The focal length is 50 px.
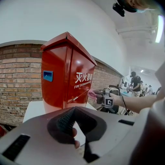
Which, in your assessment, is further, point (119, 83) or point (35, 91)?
point (119, 83)

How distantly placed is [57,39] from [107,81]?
1.58 meters

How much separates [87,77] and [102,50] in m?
0.76

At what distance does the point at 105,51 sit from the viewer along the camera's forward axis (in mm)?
787

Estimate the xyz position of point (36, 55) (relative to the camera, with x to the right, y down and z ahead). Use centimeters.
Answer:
(-48.5, -29.5, 34.1)

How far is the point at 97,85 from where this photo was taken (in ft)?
3.72

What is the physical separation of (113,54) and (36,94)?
1712 mm

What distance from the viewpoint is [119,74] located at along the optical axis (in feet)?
6.81

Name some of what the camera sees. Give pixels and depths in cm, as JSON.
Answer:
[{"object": "box", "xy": [65, 74], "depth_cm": 12.6}]

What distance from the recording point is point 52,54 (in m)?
0.13

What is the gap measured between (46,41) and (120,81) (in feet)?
11.02

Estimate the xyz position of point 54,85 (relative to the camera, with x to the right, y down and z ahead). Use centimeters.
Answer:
(-9.3, 1.0, 14.4)

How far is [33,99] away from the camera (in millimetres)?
417

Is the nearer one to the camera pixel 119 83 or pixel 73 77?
pixel 73 77

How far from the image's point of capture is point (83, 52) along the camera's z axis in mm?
171

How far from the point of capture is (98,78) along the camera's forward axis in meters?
1.10

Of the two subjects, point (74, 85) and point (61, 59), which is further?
point (74, 85)

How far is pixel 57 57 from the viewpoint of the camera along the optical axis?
0.406 feet
